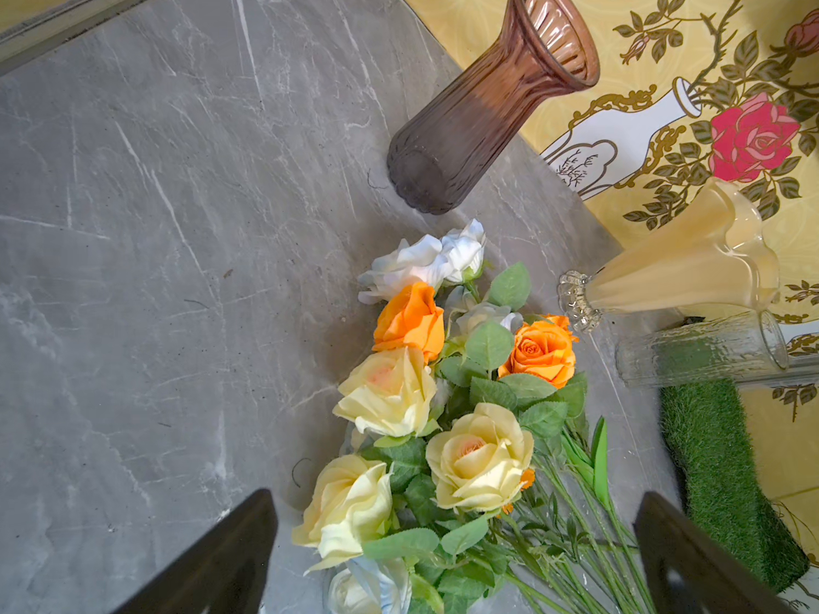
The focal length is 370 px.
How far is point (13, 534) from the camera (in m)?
0.203
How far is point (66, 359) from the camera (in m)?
0.233
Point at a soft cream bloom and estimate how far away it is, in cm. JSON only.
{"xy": [478, 455], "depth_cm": 26.5}
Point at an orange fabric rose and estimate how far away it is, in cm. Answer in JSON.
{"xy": [412, 316], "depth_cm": 30.4}
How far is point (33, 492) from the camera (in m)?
0.211
